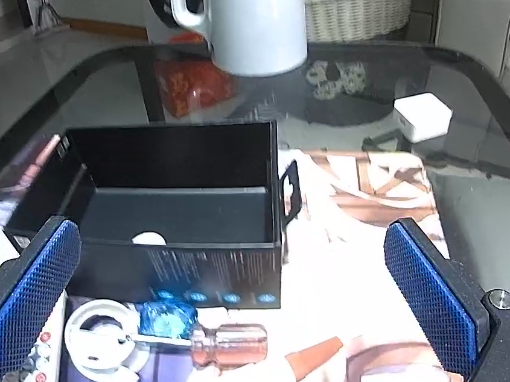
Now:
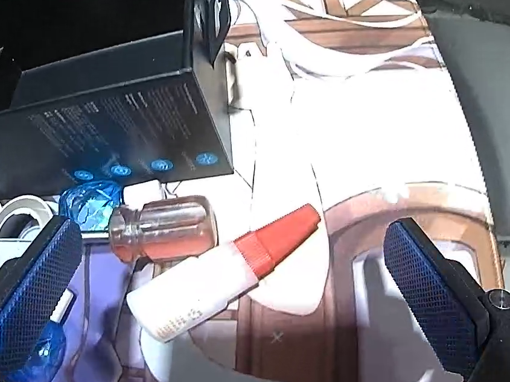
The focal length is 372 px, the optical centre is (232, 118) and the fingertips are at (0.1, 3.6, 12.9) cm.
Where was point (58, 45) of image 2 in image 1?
[136, 176]
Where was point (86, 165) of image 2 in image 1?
[169, 288]
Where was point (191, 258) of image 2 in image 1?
[249, 364]
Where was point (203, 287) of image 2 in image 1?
out of view
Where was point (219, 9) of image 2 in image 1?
[291, 193]
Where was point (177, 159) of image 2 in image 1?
[245, 295]
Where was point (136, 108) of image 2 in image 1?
[232, 261]
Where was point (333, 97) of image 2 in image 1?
[358, 258]
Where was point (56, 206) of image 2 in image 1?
[137, 314]
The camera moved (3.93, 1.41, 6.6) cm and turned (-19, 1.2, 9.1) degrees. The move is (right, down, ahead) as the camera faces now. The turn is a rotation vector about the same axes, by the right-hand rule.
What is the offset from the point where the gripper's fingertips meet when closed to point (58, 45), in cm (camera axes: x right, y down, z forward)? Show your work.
In image 1: (136, 176)
Lens distortion: too large to triangulate
Depth ≈ 24.2 cm
Right of the camera ≈ -12.5 cm
Down from the camera ≈ -5.3 cm
Offset = (right, down, depth) - fingertips = (-12.5, -5.3, 24.2) - (0.1, 3.6, 12.9) = (-12.6, -8.9, 11.3) cm
Would the fingertips close on that exact spot? no
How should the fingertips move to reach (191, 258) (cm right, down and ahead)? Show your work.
In image 1: (249, 364)
Lens distortion: too large to triangulate
Depth ≈ 14.4 cm
Right of the camera ≈ -1.7 cm
Down from the camera ≈ 5.7 cm
Offset = (right, down, depth) - fingertips = (-1.7, 5.7, 14.4) - (0.1, 3.6, 12.9) = (-1.8, 2.1, 1.5) cm
Would the fingertips close on that exact spot? no
